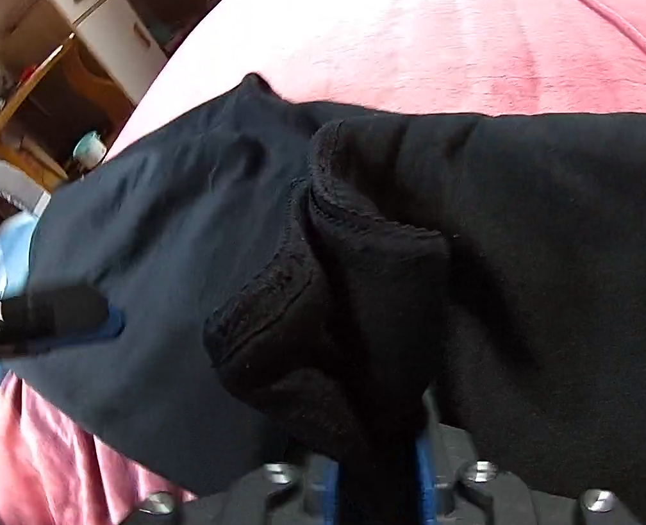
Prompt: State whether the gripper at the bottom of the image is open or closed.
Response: The gripper is closed on a fold of the black cloth.

Prompt: How far back from the lens is pixel (477, 102)?
Response: The depth is 0.205 metres.

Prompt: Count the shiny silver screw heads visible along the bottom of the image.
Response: There are four shiny silver screw heads along the bottom.

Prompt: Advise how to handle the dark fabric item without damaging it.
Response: Grip it firmly by a fold and lift it slowly so the cloth doesn't snag or stretch.

Prompt: Please identify which of the pink bed cover at (566, 24) and pixel (273, 74) is nearest the camera.
Response: The pink bed cover at (566, 24) is the nearer one.

Prompt: Estimate the distance that separates pixel (477, 102) and the pink bed cover at (566, 24).
Response: It comes to 0.129 metres.

Prompt: For this image, determine the depth of pixel (531, 520).
Response: 0.055 metres from the camera.

